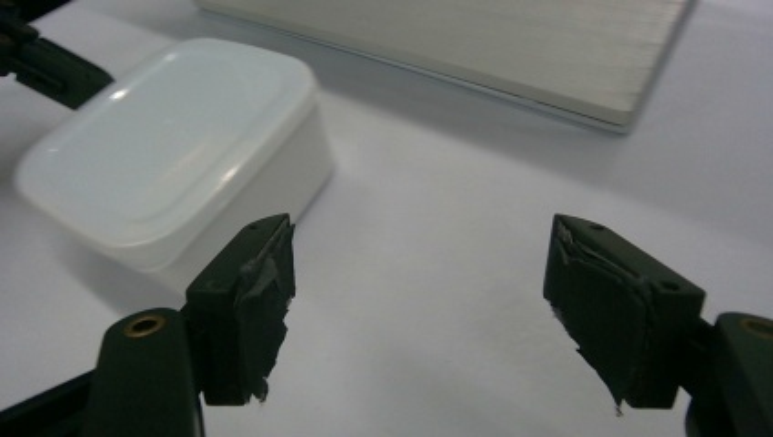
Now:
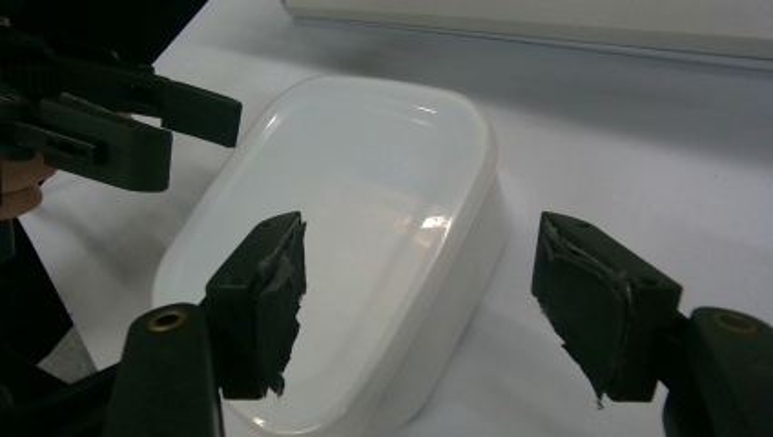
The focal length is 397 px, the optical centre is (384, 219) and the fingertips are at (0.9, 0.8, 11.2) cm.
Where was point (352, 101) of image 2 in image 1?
[226, 56]
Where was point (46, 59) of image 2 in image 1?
out of view
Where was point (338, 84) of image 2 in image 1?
[218, 44]
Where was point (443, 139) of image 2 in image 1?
[279, 86]
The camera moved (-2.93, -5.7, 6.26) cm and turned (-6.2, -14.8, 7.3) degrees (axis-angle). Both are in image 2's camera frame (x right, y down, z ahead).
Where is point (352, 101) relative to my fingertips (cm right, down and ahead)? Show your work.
In image 1: (226, 56)
Lens distortion: small
Without the rotation = (226, 56) rotated by (6.2, 14.8, -7.3) degrees = (310, 32)
Parallax in y = 32 − 101 = -69 px
Pixels from centre = 32 − 219 = -187 px
Depth = (focal length × move down − pixels from centre × move ahead) / parallax = (397 × (-5.7) − (-187) × 6.26) / (-69) = (-2262.9 − (-1170.62)) / (-69) = -1092.28 / (-69) = 15.8 cm
Right of the camera = (x − centre x) × depth / focal length = (352 − 384) × 15.8 / 397 = -1.3 cm
Down from the camera = (y − centre y) × depth / focal length = (101 − 219) × 15.8 / 397 = -4.7 cm
From the fingertips = (right, down, depth) − fingertips = (-1.3, -4.7, 15.8) − (0.9, 0.8, 11.2) = (-2.2, -5.5, 4.6) cm
Would the fingertips close on that exact spot? no
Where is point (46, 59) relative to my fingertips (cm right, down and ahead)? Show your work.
In image 1: out of view, so can't triangulate
Depth ≈ 17.8 cm
Right of the camera ≈ -15.3 cm
Down from the camera ≈ -7.3 cm
From the fingertips = (right, down, depth) − fingertips = (-15.3, -7.3, 17.8) − (0.9, 0.8, 11.2) = (-16.2, -8.1, 6.6) cm
Would the fingertips close on that exact spot? no
